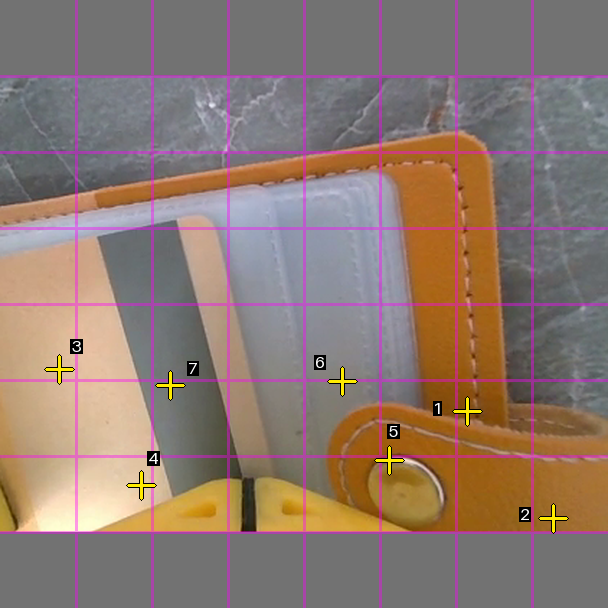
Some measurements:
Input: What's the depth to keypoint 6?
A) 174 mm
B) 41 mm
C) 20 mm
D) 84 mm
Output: D)
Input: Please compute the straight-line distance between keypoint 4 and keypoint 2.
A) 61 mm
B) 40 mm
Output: A)
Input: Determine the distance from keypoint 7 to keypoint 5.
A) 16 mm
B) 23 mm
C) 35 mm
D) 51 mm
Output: C)
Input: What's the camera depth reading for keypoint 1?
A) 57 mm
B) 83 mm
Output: B)
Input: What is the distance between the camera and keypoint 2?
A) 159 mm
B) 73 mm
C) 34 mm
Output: B)
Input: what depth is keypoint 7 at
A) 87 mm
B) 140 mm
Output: A)
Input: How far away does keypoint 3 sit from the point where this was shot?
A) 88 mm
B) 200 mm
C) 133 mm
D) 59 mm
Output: A)
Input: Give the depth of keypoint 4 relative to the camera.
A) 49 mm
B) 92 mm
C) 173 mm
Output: B)
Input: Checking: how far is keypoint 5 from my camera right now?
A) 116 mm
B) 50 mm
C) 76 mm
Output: C)
